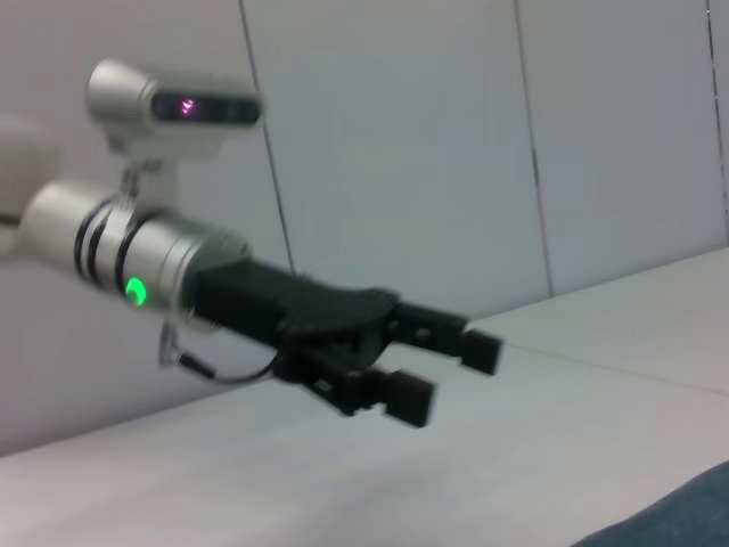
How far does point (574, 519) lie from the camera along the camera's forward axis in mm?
423

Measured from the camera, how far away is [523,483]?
481 millimetres

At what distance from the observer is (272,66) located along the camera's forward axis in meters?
0.831

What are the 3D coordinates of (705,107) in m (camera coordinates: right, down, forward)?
(0.554, -0.278, 1.156)

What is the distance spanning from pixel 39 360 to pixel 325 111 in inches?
17.31

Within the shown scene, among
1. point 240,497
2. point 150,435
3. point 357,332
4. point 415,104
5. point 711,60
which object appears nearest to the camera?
point 357,332

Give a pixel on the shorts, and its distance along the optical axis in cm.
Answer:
(684, 519), 38.5 cm

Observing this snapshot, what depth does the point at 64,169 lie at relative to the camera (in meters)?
0.745

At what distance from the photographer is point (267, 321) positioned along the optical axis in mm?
369

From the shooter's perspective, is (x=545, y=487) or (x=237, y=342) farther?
(x=237, y=342)

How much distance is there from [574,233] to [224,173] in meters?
0.546

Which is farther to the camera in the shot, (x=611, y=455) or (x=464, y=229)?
(x=464, y=229)

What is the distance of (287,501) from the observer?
0.517 m

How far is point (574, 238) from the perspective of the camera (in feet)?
3.488

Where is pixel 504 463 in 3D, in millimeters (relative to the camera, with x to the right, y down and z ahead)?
(99, 141, 518)

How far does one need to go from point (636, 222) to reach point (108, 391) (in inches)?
32.39

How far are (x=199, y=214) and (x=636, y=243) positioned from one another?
70.0cm

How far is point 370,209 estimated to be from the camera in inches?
35.72
